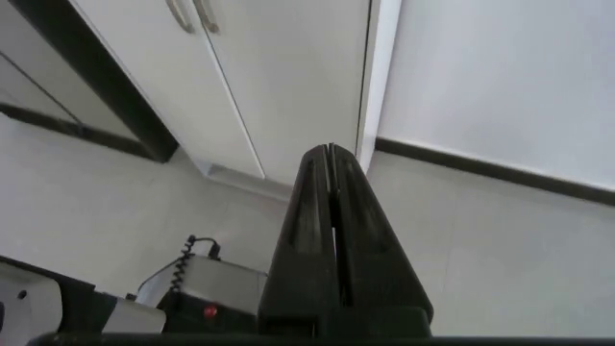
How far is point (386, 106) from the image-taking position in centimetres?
86.0

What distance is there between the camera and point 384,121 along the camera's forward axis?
0.921m

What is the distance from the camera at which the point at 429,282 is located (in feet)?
2.839

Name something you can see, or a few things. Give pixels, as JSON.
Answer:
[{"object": "floor", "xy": [500, 251]}]
